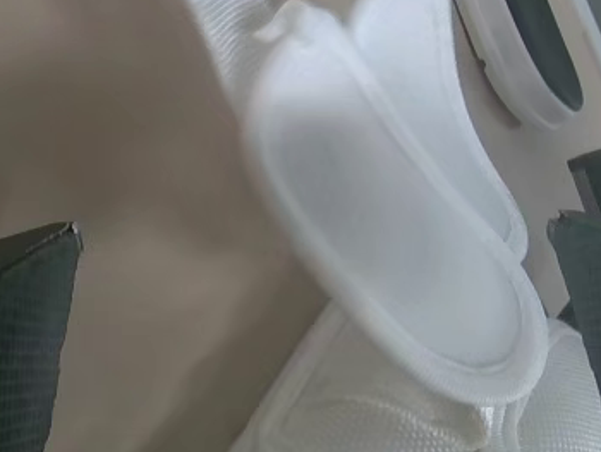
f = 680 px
### What depth does the camera see pixel (x=388, y=428) at, in cm? A rough figure will do. Digits only.
12

### Which is more close to camera, pixel (x=486, y=40) or pixel (x=392, y=418)?
pixel (x=392, y=418)

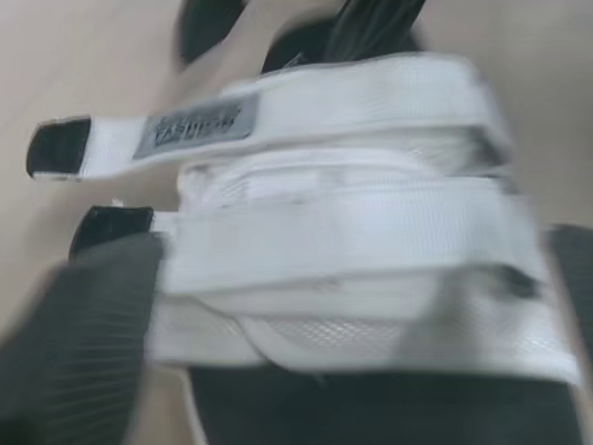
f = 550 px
### What depth does the camera see pixel (x=86, y=270) at, in cm? A rough figure will do. Digits only.
8

### Which is more close to camera, pixel (x=440, y=161) or pixel (x=116, y=436)?
pixel (x=116, y=436)

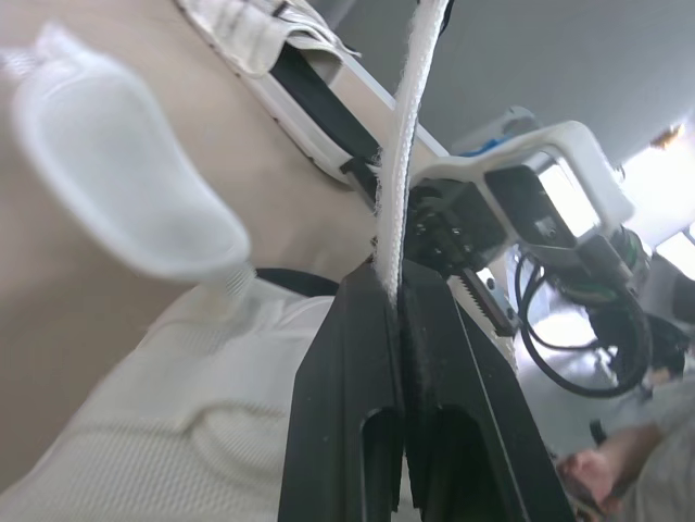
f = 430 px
### What depth does the camera see pixel (x=660, y=429) at, in cm? A rough figure will do. Digits only.
89

### Which is more close to camera, pixel (x=241, y=410) or pixel (x=506, y=228)?
pixel (x=241, y=410)

